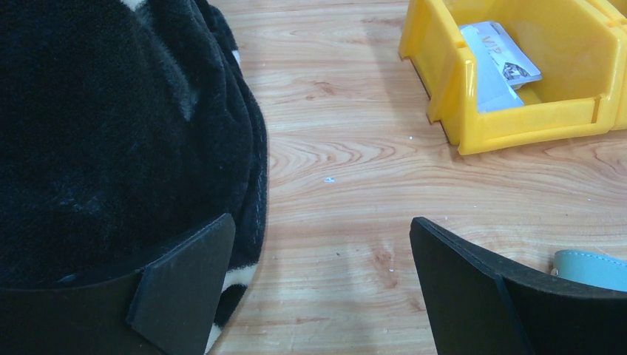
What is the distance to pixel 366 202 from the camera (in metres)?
0.245

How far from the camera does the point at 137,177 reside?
140 millimetres

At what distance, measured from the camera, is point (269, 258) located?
8.83 inches

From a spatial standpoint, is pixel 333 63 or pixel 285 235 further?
pixel 333 63

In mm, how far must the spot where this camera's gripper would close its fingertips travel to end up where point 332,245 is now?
84

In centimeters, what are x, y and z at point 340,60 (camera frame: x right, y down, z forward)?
(2.2, -12.6, 33.3)

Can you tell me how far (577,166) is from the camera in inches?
10.07

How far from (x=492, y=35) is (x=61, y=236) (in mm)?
367

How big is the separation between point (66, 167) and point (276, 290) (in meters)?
0.141

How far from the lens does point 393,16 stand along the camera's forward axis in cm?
37.2

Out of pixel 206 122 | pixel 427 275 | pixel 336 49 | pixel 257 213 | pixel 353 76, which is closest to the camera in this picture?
pixel 427 275

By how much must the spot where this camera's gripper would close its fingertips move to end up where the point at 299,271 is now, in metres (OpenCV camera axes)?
(-0.013, 0.044, 0.070)

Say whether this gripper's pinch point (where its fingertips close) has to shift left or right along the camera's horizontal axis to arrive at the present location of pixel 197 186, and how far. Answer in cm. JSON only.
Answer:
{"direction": "left", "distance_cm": 7.0}

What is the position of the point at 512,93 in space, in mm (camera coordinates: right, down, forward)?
(159, -72, 260)

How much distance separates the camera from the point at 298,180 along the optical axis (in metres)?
0.258

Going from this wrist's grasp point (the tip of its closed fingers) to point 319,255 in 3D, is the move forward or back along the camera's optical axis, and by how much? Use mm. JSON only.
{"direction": "forward", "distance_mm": 75}

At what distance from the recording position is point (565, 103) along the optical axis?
23.2 centimetres

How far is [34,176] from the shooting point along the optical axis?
105 millimetres

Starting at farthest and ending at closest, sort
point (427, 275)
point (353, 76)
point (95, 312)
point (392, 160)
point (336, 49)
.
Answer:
point (336, 49) > point (353, 76) > point (392, 160) > point (427, 275) > point (95, 312)

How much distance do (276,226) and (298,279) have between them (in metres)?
0.042

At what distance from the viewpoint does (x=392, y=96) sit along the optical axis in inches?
11.97

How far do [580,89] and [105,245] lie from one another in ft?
1.092

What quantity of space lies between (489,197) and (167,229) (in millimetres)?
224

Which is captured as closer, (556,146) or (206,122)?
(206,122)

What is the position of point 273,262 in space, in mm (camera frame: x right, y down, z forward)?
(-31, 57, 222)

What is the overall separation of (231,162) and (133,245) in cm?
8.7
